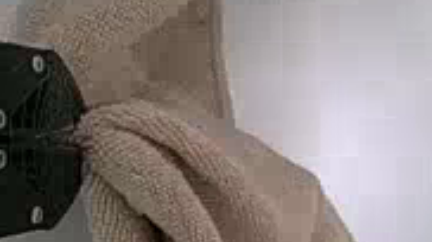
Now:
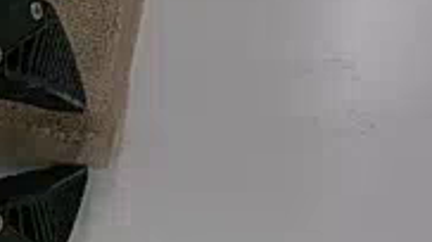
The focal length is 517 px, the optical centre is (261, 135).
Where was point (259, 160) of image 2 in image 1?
out of view
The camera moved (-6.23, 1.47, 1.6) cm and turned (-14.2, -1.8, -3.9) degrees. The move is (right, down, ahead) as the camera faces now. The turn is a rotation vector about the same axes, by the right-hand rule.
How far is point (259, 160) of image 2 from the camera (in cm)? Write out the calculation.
Match in image 1: out of view, so can't triangulate
Estimated depth ≈ 25.3 cm
